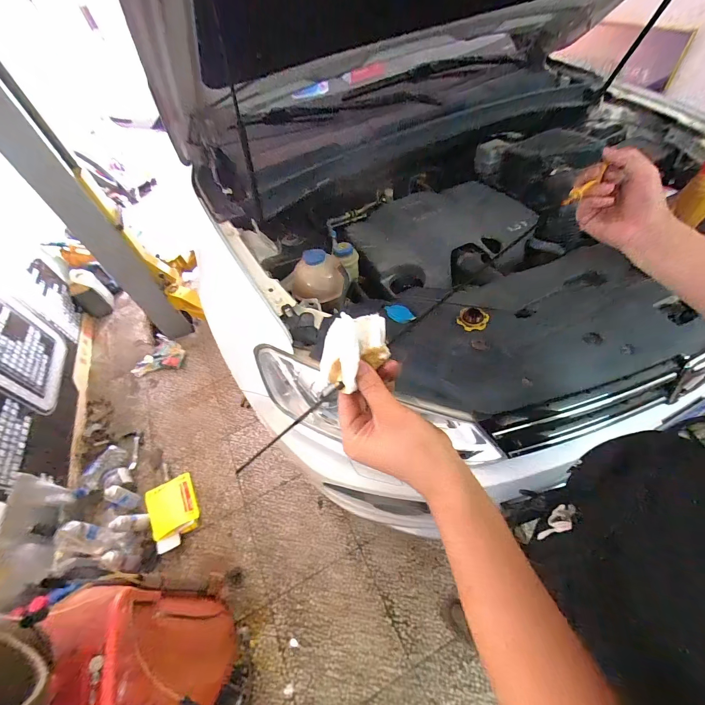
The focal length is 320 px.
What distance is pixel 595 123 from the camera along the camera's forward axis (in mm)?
1211

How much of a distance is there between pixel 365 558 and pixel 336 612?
0.202 meters

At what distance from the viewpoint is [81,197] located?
1.583m

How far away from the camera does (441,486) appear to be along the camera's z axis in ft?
0.857

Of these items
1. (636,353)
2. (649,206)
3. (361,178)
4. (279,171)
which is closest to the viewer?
(649,206)

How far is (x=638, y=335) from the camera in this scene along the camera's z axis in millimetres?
650

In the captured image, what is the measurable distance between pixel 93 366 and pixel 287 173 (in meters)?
1.938

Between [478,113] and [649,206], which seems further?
[478,113]

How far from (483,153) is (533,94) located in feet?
1.067

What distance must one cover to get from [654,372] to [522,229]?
544 millimetres

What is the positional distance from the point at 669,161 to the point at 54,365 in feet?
9.820

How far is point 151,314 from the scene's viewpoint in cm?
215.2

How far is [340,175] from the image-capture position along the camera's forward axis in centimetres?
112.0

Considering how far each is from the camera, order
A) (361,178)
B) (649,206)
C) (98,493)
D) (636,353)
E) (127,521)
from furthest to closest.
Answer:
(98,493), (127,521), (361,178), (636,353), (649,206)

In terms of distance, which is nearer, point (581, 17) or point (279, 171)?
point (279, 171)

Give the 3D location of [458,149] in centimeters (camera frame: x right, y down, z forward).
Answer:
(39.0, -74.6, 117.7)

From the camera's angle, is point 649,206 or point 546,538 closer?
point 649,206

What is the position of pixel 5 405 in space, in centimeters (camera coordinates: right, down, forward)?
(-154.4, 23.4, 142.6)

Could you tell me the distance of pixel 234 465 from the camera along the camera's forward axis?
1.576m

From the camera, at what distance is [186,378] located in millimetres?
1972

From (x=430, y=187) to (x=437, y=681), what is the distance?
1.780 metres

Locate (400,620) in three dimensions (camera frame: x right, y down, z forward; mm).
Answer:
(170, 954, 1138)

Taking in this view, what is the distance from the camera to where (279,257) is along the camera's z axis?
957 mm
